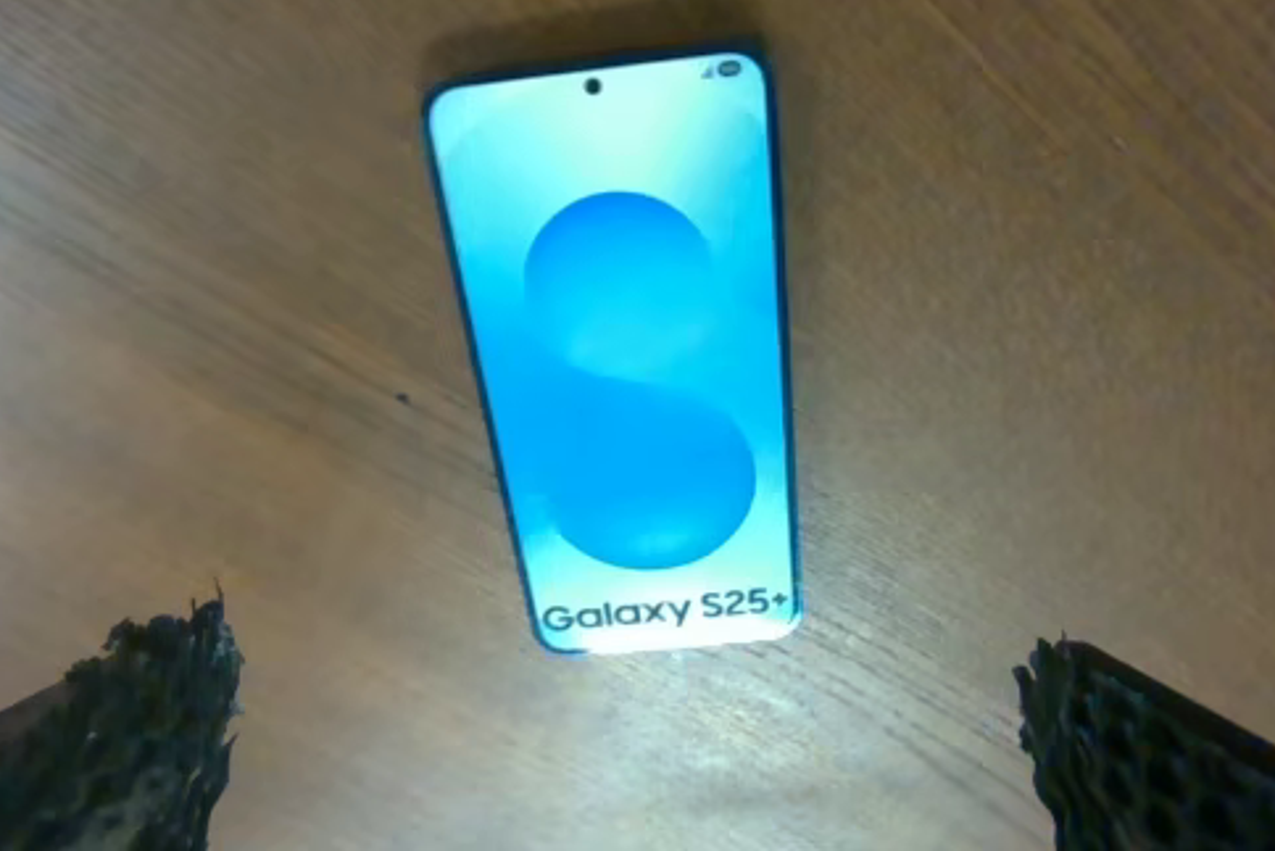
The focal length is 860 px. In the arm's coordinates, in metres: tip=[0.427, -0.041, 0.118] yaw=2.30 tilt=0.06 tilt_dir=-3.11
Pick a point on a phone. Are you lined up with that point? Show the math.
Phone: pixel (607, 156)
Where the gripper would land: (627, 321)
Error right in the picture: about -0.005 m
Error up in the picture: about 0.038 m
Picture right, in the arm's axes = (cos(yaw), sin(yaw)) = (cos(2.30), sin(2.30)) = (-0.666, 0.746)
Picture up, in the arm's axes = (-sin(yaw), cos(yaw)) = (-0.746, -0.666)
Move = error right * picture right + error up * picture up = -0.005 * (-0.666, 0.746) + 0.038 * (-0.746, -0.666) = (-0.025, -0.029) m
Goal = tip + move = (0.427, -0.041) + (-0.025, -0.029) = (0.402, -0.070) m
Distance to move = sqrt((-0.025)^2 + (-0.029)^2) = 0.038 m
Lined up (within 0.02 m)? 0.038 >= 0.02, so no
